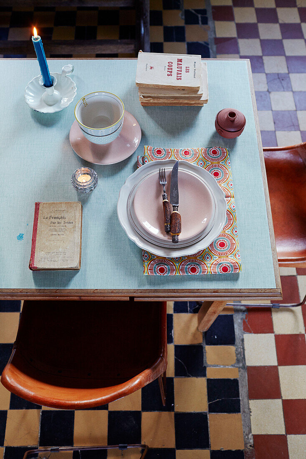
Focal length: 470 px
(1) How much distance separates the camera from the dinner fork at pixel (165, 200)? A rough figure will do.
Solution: 120cm
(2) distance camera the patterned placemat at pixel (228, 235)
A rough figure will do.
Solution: 122cm
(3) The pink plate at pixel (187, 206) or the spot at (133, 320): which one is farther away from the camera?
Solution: the spot at (133, 320)
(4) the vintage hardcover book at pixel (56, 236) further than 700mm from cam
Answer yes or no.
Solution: yes
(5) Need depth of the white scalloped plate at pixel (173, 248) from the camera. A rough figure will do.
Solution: 119cm
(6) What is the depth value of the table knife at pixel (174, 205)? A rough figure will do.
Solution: 119cm
